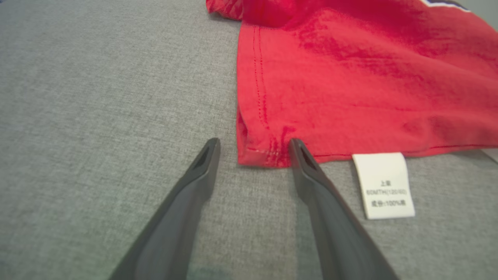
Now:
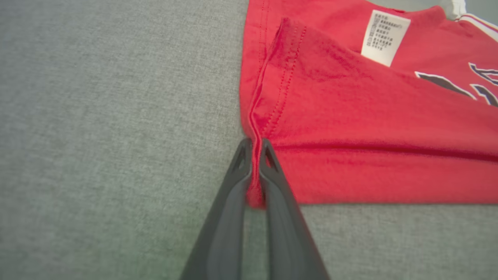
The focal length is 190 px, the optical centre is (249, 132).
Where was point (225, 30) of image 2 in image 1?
[171, 143]
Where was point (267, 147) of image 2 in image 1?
moved
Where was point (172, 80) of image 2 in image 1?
[66, 266]
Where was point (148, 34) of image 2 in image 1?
[50, 163]
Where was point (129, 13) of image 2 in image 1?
[38, 119]
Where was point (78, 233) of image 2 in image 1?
out of view
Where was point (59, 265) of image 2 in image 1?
out of view
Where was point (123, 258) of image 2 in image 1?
out of view
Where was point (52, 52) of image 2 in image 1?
out of view
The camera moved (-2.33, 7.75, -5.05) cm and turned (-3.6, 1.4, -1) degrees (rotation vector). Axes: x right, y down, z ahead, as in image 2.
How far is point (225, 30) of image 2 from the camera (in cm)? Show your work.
Match in image 1: (171, 143)
Lens distortion: small
Corrected for the turn = (171, 143) rotated by (3.6, -1.4, 1) degrees = (166, 130)
Shift in y = 130 − 30 = 100 px
Pixels from centre = 130 − 132 = -2 px
Depth = (focal length × move down − pixels from centre × move ahead) ÷ shift = (190 × 7.75 − (-2) × (-5.05)) ÷ 100 = (1472.5 − 10.1) ÷ 100 = 1462.4 ÷ 100 = 14.6 cm
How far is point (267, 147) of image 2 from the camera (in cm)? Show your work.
Match in image 1: it moved, so can't triangulate
Depth ≈ 9.5 cm
